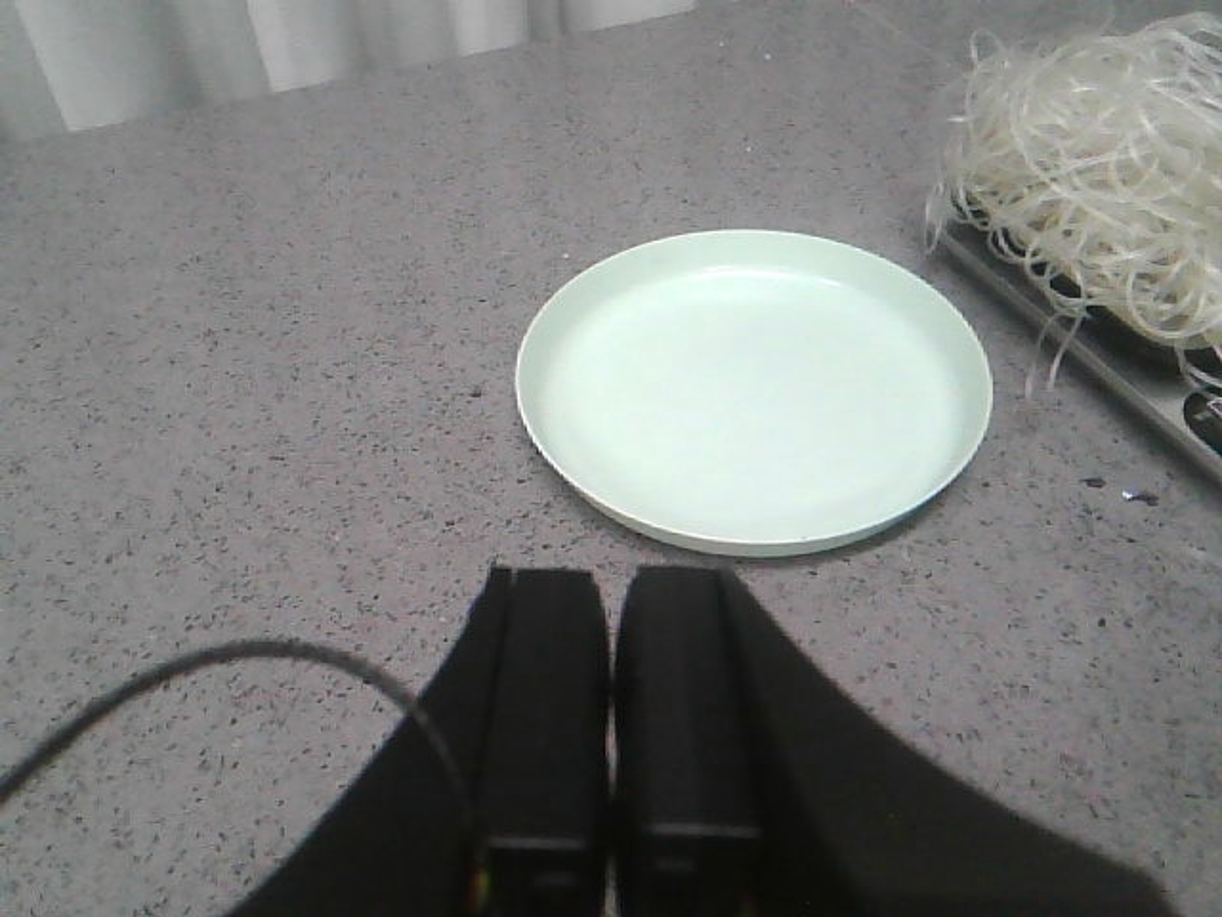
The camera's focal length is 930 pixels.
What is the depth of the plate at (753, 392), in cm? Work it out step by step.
True size: about 18.2 cm
Edge pixels: (518, 393), (990, 393)
Size in the image = 990 - 518 = 472 px
Depth = focal length * true size / size in the image = 930 * 18.2 / 472 = 35.9 cm
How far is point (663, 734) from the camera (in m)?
0.087
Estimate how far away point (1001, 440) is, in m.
0.362
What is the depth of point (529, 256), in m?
0.472
